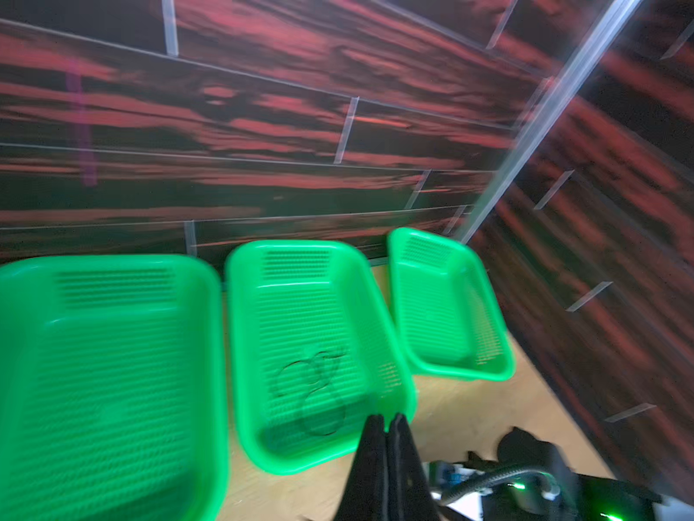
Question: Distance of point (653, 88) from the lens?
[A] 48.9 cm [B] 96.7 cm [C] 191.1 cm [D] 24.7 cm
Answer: A

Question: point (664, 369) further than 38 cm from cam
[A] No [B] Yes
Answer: B

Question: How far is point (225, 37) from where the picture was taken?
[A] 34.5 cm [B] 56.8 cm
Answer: A

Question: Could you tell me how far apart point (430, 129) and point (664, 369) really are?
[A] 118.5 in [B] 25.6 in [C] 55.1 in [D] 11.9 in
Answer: B

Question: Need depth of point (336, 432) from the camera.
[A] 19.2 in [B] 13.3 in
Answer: A

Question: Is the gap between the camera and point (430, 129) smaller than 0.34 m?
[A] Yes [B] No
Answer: B

